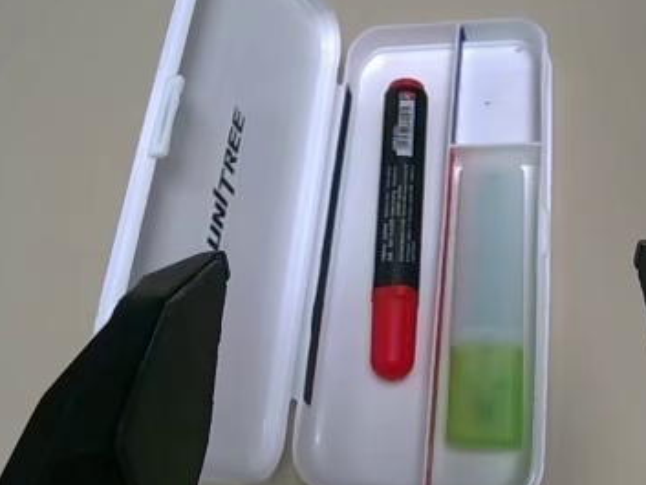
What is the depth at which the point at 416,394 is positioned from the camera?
0.261 m

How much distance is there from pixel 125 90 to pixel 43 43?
62 mm

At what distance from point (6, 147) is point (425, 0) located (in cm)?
21.4

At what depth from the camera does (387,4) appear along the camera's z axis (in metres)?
0.340

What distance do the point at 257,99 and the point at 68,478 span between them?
0.213 m

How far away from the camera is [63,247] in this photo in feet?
1.085

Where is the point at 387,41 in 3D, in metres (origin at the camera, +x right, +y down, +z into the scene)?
(0.029, -0.091, 0.323)

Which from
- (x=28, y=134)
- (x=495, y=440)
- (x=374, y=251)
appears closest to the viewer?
(x=495, y=440)

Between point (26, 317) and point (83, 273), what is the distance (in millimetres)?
30

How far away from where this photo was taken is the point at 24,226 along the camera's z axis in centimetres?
34.1

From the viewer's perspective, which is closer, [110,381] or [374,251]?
[110,381]

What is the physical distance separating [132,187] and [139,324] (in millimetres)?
126

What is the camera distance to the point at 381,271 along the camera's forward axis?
27.2 centimetres

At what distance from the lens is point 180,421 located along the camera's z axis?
0.329 ft

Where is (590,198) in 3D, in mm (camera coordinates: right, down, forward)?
(104, -17, 275)

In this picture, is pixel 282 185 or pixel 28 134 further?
pixel 28 134

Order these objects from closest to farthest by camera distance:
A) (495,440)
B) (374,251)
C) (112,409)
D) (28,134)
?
(112,409), (495,440), (374,251), (28,134)

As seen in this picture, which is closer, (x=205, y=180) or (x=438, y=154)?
(x=205, y=180)

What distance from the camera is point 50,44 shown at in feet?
1.256

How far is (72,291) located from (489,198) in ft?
0.597

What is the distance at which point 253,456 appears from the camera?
0.249 m

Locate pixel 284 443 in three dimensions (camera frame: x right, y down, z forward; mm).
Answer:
(-14, 73, 264)

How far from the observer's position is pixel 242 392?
0.249 meters
